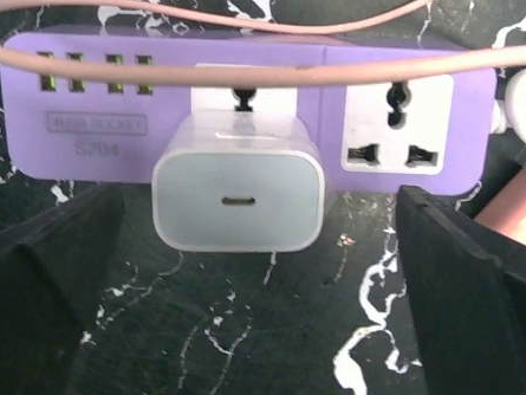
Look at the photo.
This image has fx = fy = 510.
- Seen from the reverse side of a transparent slide of this photo, which side of the purple power strip at [76, 115] is the white USB charger at [239, 185] on: left or right? Return JSON.
- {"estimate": "left"}
- To approach the purple power strip at [76, 115], should a gripper at the image's centre head right or left in the picture? Return JSON.
- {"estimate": "left"}
